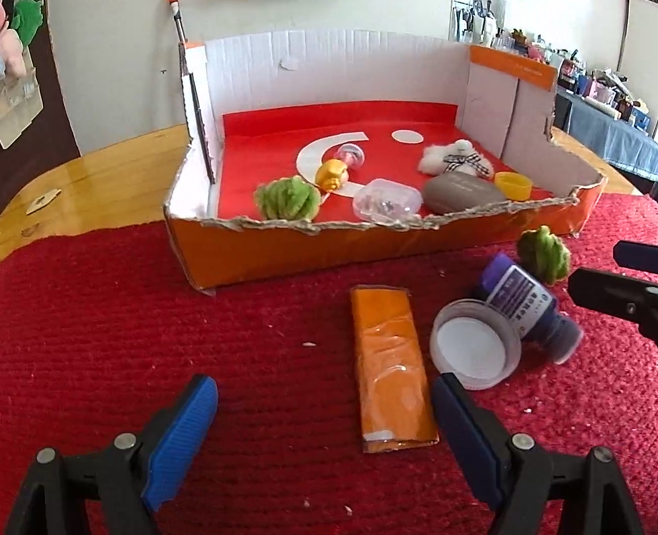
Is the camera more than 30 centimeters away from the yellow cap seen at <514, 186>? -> no
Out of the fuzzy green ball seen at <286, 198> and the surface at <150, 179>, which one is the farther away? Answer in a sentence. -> Looking at the fuzzy green ball seen at <286, 198> and the surface at <150, 179>, the one further back is the surface at <150, 179>.
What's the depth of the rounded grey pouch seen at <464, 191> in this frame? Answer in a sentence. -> The camera is separated from the rounded grey pouch seen at <464, 191> by 0.17 meters.
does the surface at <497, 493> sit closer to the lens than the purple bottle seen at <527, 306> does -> yes
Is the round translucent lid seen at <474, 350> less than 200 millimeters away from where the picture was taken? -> yes
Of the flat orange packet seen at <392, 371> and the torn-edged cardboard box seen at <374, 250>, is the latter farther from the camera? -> yes
